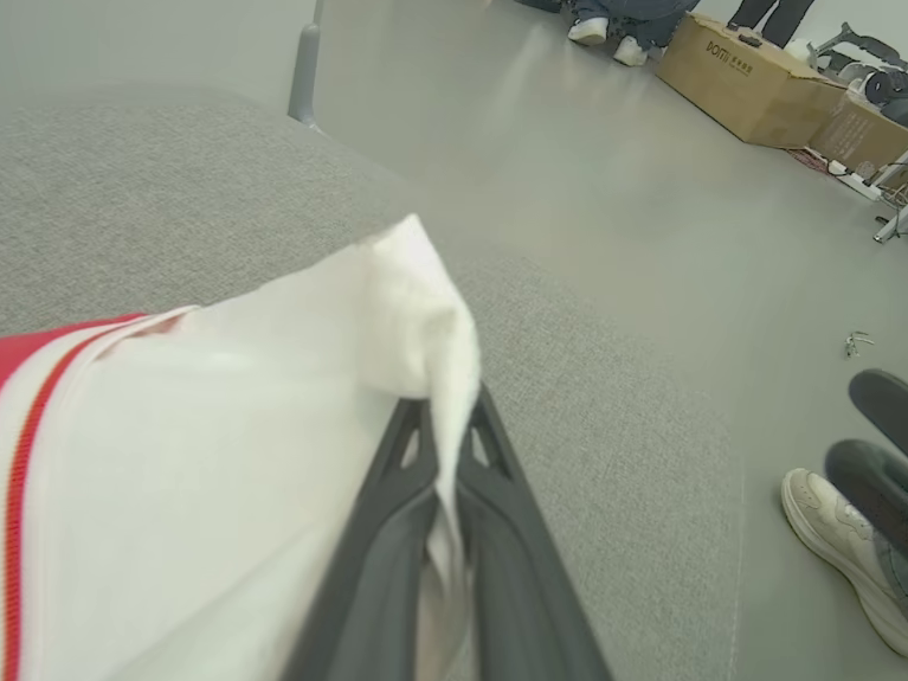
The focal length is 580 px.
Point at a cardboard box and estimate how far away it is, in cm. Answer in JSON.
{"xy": [745, 82], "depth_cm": 217.9}
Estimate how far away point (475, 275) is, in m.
0.358
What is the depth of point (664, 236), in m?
1.528
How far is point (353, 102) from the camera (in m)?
1.464
